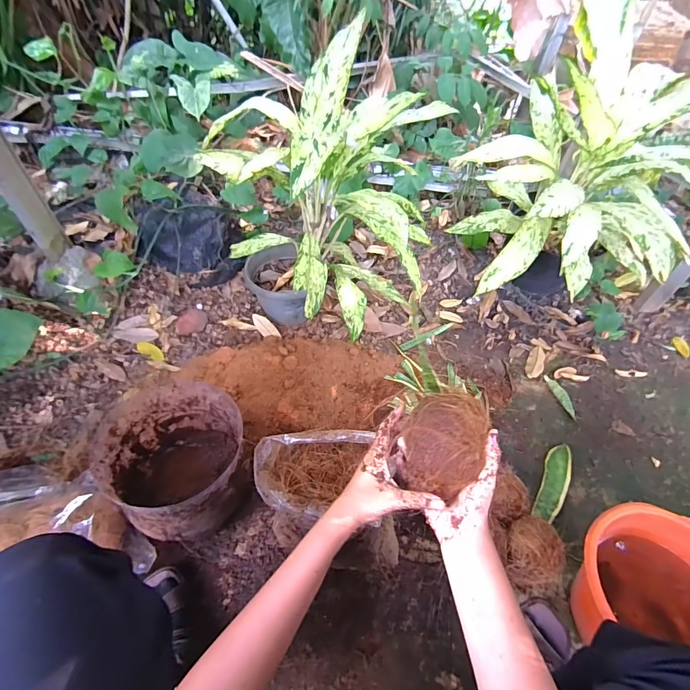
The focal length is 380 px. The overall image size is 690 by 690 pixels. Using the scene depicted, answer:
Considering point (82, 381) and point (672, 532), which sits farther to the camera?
point (82, 381)

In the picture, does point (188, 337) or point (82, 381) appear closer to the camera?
point (82, 381)

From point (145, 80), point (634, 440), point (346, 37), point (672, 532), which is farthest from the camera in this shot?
point (145, 80)

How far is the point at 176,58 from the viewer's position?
1.34 meters

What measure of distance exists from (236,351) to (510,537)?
0.79 m

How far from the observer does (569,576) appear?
720 mm

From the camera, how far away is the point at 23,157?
1.54m

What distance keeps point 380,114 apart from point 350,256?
0.48 metres

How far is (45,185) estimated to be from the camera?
155.2cm

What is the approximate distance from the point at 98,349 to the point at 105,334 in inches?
1.87

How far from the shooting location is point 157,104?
143.1cm

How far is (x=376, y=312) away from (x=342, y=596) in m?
0.77

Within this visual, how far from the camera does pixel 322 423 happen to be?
92.8cm

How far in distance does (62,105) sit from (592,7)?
2100mm

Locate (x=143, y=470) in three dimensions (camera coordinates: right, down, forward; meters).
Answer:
(-0.429, 0.265, 0.829)

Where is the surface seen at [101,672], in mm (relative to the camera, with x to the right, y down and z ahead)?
(-211, 284, 344)

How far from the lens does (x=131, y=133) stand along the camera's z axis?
1.58m

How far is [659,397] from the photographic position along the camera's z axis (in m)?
1.02

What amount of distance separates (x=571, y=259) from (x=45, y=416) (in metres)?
1.28

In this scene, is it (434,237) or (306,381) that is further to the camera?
(434,237)

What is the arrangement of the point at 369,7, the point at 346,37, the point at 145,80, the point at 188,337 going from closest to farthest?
the point at 346,37 → the point at 188,337 → the point at 369,7 → the point at 145,80

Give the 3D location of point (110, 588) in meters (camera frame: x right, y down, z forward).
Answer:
(-0.220, 0.228, 0.369)

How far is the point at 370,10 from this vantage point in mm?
1271
